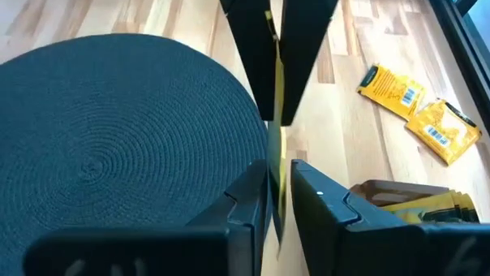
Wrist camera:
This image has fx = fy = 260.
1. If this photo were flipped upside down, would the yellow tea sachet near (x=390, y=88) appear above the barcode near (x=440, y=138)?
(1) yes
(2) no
2
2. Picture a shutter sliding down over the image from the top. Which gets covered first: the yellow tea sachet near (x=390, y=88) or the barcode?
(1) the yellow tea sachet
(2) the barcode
1
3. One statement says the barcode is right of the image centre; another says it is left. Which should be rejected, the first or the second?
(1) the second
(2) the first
1
